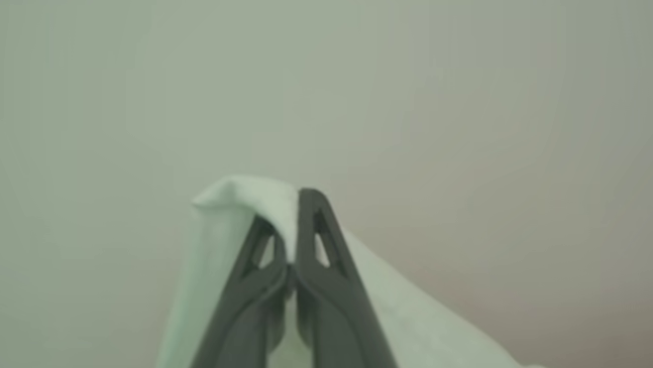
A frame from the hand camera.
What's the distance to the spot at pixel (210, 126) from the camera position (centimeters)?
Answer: 27.9 centimeters.
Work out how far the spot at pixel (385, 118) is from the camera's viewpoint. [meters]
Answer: 0.317 meters.
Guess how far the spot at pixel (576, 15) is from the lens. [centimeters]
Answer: 33.4 centimeters.
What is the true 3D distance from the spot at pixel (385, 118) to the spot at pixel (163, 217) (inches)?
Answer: 6.0 inches.
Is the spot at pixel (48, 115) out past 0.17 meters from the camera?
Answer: Yes.
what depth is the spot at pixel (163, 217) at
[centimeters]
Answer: 26.6 centimeters.
